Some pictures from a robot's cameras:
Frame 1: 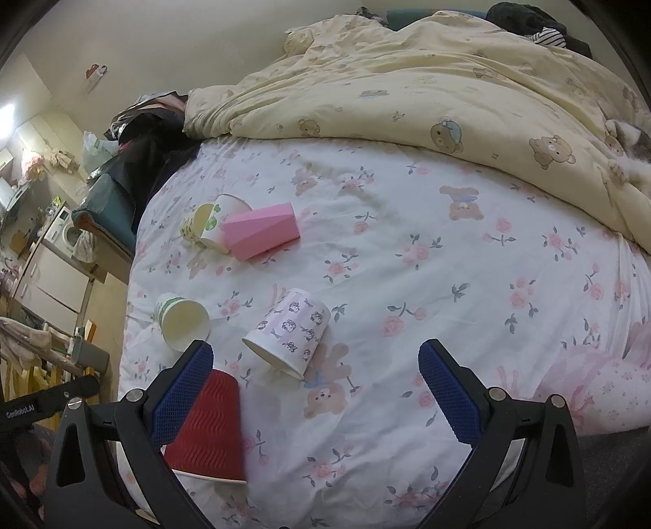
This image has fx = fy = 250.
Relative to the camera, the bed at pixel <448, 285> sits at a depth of 0.229 meters.
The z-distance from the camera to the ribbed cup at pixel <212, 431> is 0.188 meters.
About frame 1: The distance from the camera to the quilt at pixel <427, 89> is 0.321 meters.
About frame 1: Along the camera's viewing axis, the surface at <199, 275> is 0.389 meters out.
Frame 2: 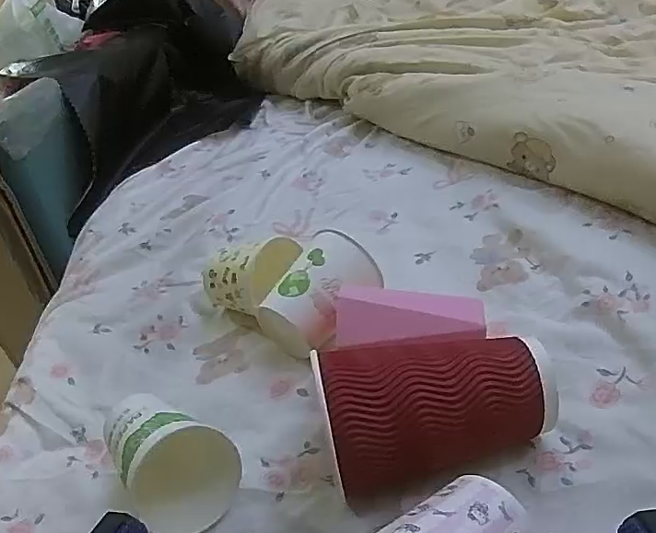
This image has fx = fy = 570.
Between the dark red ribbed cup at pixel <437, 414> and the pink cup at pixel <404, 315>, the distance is 0.087 meters.
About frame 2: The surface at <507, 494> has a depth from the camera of 0.235 meters.
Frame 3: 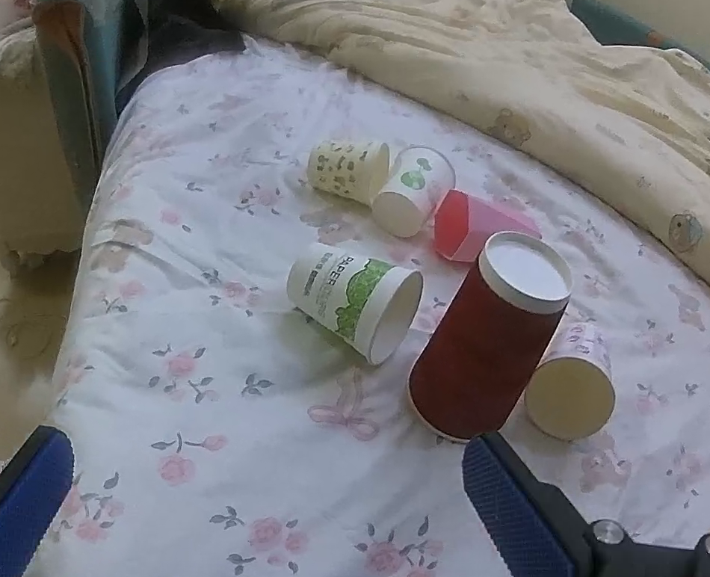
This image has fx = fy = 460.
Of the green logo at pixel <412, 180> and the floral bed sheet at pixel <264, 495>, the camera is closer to the floral bed sheet.
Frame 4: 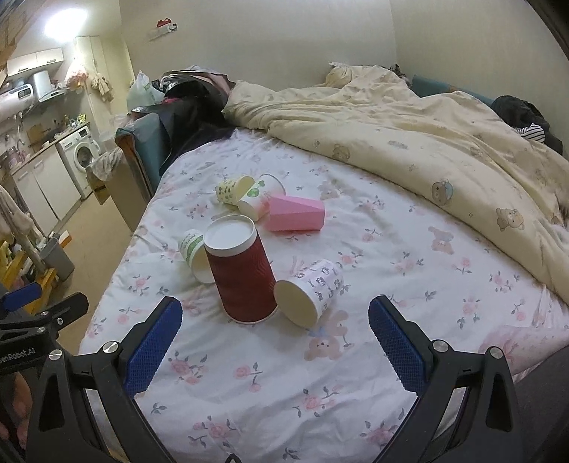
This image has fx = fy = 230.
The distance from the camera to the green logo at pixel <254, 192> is 0.429 meters.
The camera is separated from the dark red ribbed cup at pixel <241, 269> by 0.240 meters.
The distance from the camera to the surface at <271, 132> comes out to 0.795 meters.
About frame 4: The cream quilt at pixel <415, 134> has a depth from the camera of 0.550 meters.
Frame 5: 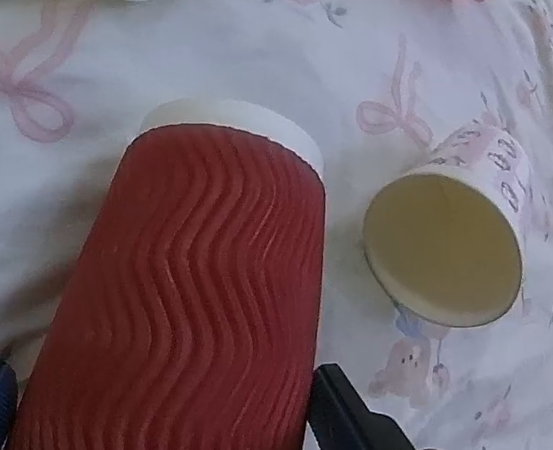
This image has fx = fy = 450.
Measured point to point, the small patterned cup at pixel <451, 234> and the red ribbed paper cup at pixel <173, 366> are 0.117 meters apart.
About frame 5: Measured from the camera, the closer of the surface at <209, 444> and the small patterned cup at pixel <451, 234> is the surface at <209, 444>.
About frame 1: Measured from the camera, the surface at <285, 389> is 0.240 meters away.
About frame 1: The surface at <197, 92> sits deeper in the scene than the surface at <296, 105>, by 0.458 meters.
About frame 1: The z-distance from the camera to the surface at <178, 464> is 0.148 meters.
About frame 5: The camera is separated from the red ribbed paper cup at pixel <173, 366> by 0.085 meters.
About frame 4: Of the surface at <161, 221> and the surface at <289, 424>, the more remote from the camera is the surface at <161, 221>.
